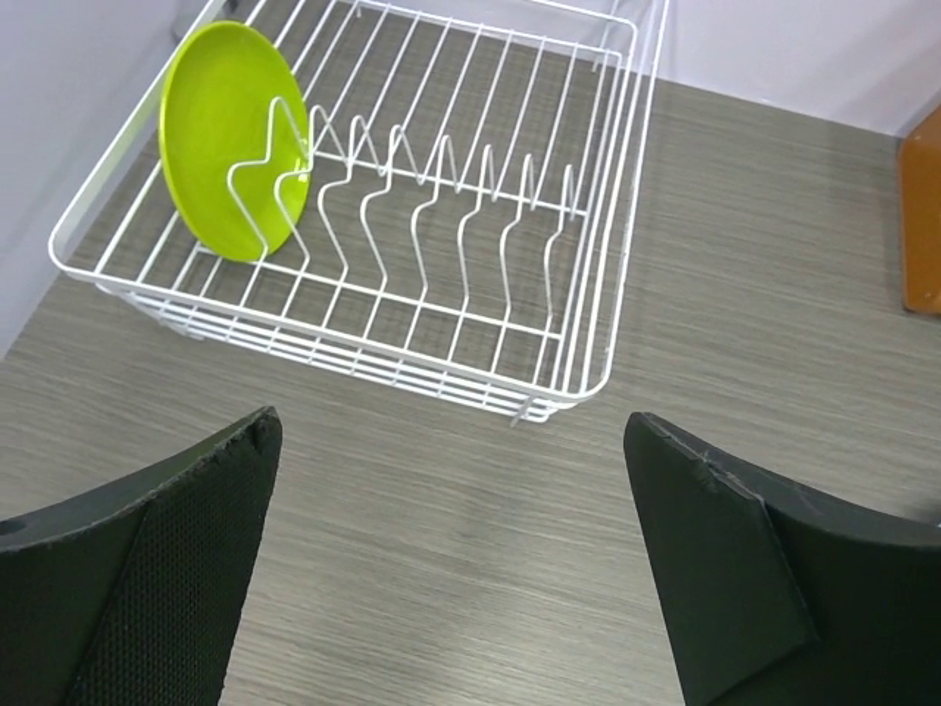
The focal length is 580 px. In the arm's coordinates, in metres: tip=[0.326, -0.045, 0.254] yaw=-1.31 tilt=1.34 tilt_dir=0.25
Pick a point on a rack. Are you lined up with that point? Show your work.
Rack: pixel (452, 264)
Going straight down, the gripper lands at: (437, 552)
Gap right in the picture ~ 0.006 m
Gap up in the picture ~ 0.211 m
Picture right, in the arm's axes = (cos(yaw), sin(yaw)) = (cos(-1.31), sin(-1.31)) = (0.258, -0.966)
Picture up, in the arm's axes = (-sin(yaw), cos(yaw)) = (0.966, 0.258)
Move = gap right * picture right + gap up * picture up = 0.006 * (0.258, -0.966) + 0.211 * (0.966, 0.258) = (0.205, 0.049) m
New position = tip + move = (0.326, -0.045) + (0.205, 0.049) = (0.531, 0.004) m
Distance to move = sqrt(0.205**2 + 0.049**2) = 0.211 m
Lined up (within 0.02 m)? 0.211 >= 0.02, so no
